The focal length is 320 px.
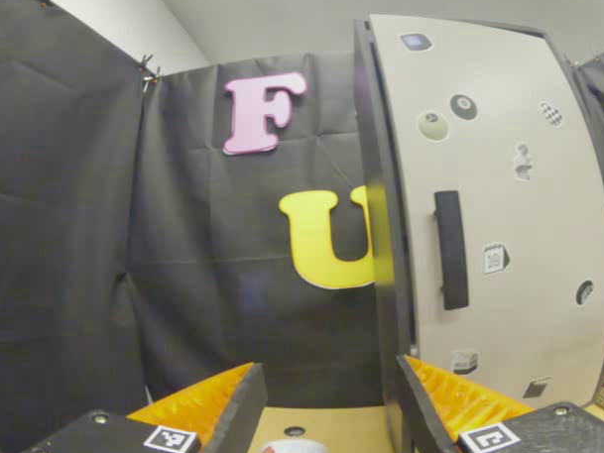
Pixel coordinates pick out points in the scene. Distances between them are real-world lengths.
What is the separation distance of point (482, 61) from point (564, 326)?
0.453 meters

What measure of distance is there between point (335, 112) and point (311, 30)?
221.0cm

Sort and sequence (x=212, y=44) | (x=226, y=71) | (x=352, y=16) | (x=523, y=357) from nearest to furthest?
(x=523, y=357)
(x=226, y=71)
(x=352, y=16)
(x=212, y=44)

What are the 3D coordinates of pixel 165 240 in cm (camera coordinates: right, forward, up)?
(-44.3, 96.1, -5.6)

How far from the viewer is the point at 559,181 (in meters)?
0.320

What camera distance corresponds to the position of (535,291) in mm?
309

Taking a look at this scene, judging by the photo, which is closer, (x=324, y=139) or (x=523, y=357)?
(x=523, y=357)

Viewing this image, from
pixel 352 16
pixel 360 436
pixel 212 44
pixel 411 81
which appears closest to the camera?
pixel 411 81

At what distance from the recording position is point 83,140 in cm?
84.4

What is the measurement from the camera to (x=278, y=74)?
1.094 metres

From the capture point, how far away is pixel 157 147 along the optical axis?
1.037m

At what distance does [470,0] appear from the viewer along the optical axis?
1.730 metres

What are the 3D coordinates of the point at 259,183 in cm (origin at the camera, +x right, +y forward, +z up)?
(-13.6, 99.3, 15.2)

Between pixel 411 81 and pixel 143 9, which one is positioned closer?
pixel 411 81

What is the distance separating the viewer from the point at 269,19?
2363mm

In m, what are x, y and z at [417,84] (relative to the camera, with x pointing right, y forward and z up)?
(0.155, 0.372, 0.219)

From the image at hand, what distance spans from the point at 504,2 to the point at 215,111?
8.687 ft

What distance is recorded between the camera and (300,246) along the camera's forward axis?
93.5cm

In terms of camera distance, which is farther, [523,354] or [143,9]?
[143,9]

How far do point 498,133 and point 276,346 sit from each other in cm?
85.9

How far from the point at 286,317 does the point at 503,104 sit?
2.707ft

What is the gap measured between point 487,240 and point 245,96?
40.25 inches

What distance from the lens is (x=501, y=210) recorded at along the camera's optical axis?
331mm
